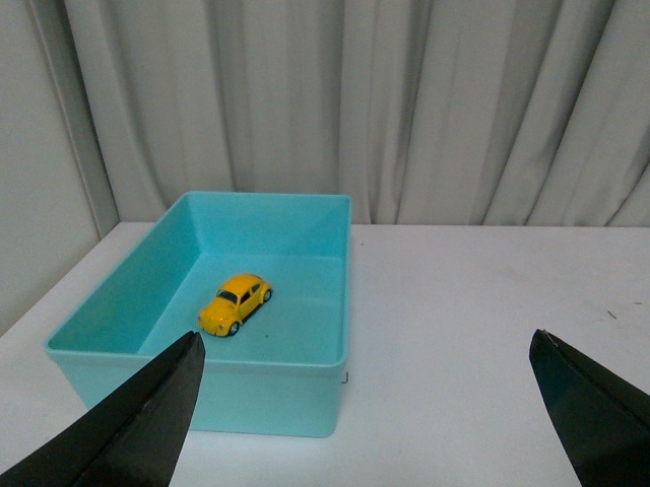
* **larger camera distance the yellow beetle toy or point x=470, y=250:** Point x=470, y=250
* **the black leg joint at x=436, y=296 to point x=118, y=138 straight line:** Not visible
